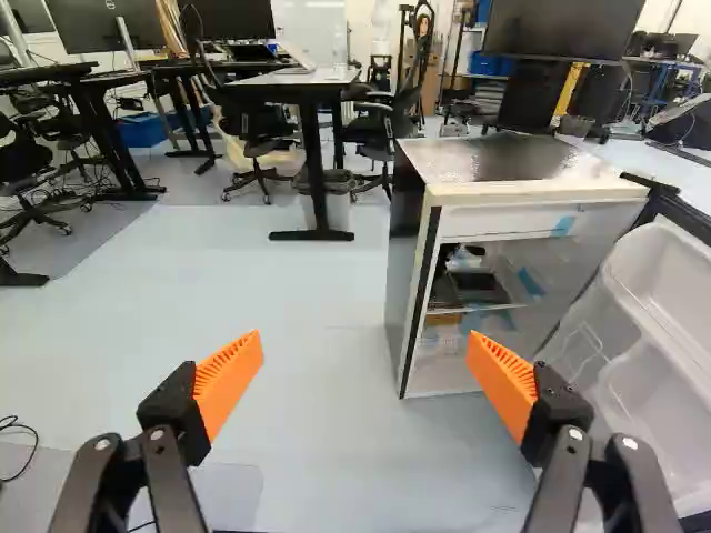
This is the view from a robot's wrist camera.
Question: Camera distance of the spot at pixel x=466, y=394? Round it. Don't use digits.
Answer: ninety-nine centimetres

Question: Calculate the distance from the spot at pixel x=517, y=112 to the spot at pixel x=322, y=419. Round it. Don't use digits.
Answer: four hundred fifty-seven centimetres

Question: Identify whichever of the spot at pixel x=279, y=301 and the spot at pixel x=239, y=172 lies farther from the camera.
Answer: the spot at pixel x=239, y=172

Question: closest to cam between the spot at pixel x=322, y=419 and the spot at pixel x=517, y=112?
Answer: the spot at pixel x=322, y=419

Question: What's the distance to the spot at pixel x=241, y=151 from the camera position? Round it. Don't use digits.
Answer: two hundred sixty-five centimetres

